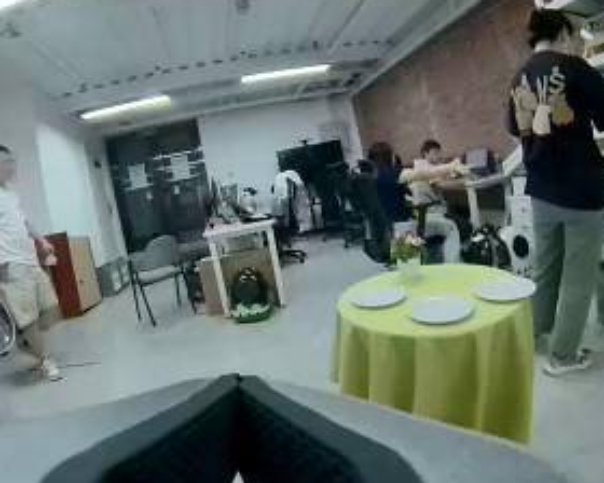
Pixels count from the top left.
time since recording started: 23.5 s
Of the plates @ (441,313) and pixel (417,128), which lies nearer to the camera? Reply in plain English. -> The plates @ (441,313) sits closer.
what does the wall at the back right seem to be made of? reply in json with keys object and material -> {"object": "back right wall", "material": "brick"}
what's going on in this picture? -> it's an office-like room with several people, desks and chairs, and a round cloth-covered table set with white plates and a small pot of flowers.
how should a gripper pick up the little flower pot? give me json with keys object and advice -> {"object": "flower pot", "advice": "grip the pot gently around its sides, keep it upright and avoid squeezing the flowers"}
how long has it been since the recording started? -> it's been 23.5 seconds since the recording started.
